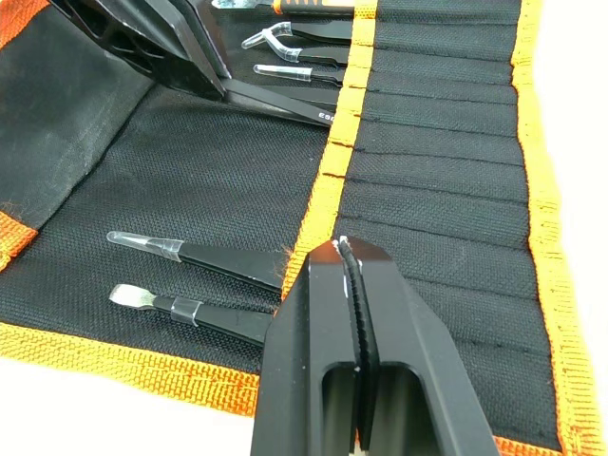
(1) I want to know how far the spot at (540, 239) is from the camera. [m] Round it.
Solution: Depth: 0.11 m.
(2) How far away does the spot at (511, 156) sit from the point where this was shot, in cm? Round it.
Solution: I'd estimate 13 cm.
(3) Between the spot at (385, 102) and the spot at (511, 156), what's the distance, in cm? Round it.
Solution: Estimated: 5 cm.
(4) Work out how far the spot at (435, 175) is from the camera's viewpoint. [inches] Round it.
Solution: About 5 in from the camera.
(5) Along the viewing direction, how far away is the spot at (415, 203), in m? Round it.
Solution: Approximately 0.12 m.
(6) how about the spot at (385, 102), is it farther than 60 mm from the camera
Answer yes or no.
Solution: Yes
